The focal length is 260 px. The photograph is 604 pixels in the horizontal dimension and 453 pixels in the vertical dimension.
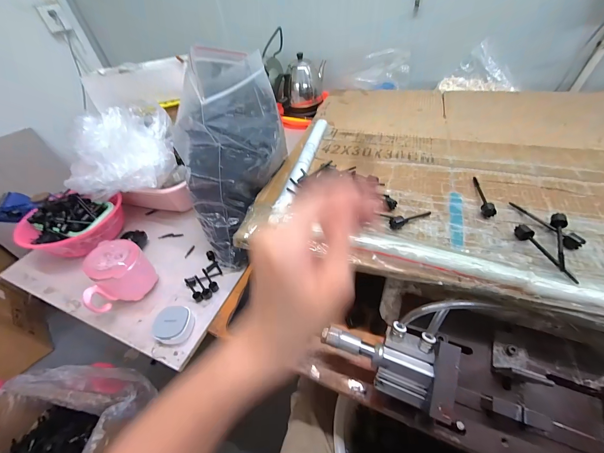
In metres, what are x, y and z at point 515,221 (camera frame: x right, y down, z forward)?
(0.281, -0.006, 0.337)

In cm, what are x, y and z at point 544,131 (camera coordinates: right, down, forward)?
(46.8, -18.4, 49.5)

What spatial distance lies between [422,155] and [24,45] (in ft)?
5.874

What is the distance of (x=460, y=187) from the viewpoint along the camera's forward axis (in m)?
0.391

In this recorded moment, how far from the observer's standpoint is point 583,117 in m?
0.509

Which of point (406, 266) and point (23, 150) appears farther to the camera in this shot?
point (23, 150)

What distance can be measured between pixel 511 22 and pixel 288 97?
655 millimetres

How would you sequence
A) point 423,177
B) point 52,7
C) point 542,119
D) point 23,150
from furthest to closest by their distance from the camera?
point 23,150
point 52,7
point 542,119
point 423,177

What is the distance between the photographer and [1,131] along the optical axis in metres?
1.221

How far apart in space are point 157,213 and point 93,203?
12.4 centimetres

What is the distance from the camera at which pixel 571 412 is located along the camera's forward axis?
10.76 inches

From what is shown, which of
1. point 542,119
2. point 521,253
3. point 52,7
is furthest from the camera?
point 52,7

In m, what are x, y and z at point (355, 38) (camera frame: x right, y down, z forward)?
(0.183, -0.640, 0.872)

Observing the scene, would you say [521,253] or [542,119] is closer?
[521,253]

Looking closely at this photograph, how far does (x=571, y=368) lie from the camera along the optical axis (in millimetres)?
291

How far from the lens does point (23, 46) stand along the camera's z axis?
117.2cm

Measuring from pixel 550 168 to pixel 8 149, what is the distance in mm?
2022

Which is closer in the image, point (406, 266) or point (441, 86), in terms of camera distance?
point (406, 266)

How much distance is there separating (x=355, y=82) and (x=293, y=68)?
21.8 cm

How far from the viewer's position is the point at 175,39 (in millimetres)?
1907

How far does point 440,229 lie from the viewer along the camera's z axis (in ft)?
1.105

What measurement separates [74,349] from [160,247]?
1186mm

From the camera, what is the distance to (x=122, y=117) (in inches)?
19.51
